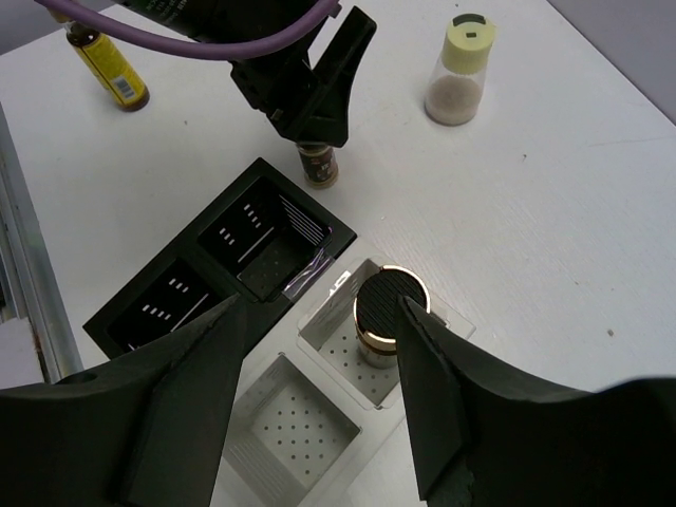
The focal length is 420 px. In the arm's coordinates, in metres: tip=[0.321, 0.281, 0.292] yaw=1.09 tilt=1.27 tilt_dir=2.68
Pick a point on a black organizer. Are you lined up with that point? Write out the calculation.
Black organizer: at (264, 229)
Where the gripper would land if it went straight down: (346, 377)
Gap right in the image ~ -0.077 m
Gap up in the image ~ 0.133 m
Image right, in the arm's axes = (cos(yaw), sin(yaw)) = (cos(1.09), sin(1.09)) = (0.462, 0.887)
Image up, in the arm's axes = (-sin(yaw), cos(yaw)) = (-0.887, 0.462)
Move = gap right * image right + gap up * image up = -0.077 * (0.462, 0.887) + 0.133 * (-0.887, 0.462) = (-0.154, -0.007) m
Goal = tip + move = (0.321, 0.281) + (-0.154, -0.007) = (0.167, 0.274) m
Length of the move = sqrt((-0.154)**2 + (-0.007)**2) = 0.154 m
Lined up (within 0.02 m)? 0.154 >= 0.02, so no
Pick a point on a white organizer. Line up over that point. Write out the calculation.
White organizer: at (315, 411)
Where the gripper would land if it went straight down: (346, 377)
Gap right in the image ~ -0.029 m
Gap up in the image ~ -0.030 m
Image right, in the arm's axes = (cos(yaw), sin(yaw)) = (cos(1.09), sin(1.09)) = (0.462, 0.887)
Image up, in the arm's axes = (-sin(yaw), cos(yaw)) = (-0.887, 0.462)
Move = gap right * image right + gap up * image up = -0.029 * (0.462, 0.887) + (-0.030) * (-0.887, 0.462) = (0.013, -0.040) m
Goal = tip + move = (0.321, 0.281) + (0.013, -0.040) = (0.334, 0.241) m
Length of the move = sqrt(0.013**2 + (-0.040)**2) = 0.042 m
Lined up before the move (within 0.02 m)? 0.042 >= 0.02, so no
